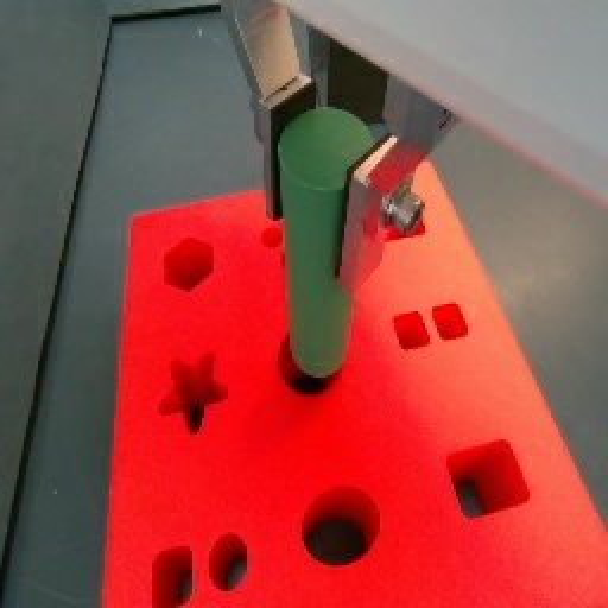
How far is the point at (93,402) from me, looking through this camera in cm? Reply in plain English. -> 25.7 centimeters.
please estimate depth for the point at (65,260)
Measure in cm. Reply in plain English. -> Looks like 31.5 centimeters.
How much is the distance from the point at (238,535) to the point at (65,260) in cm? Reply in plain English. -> It comes to 24.8 centimeters.
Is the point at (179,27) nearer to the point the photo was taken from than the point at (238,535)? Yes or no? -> No
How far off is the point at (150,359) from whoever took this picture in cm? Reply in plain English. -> I'd estimate 21.5 centimeters.
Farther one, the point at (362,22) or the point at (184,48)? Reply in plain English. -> The point at (184,48) lies farther out.
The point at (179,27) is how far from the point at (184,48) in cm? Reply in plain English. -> They're about 4.6 centimeters apart.
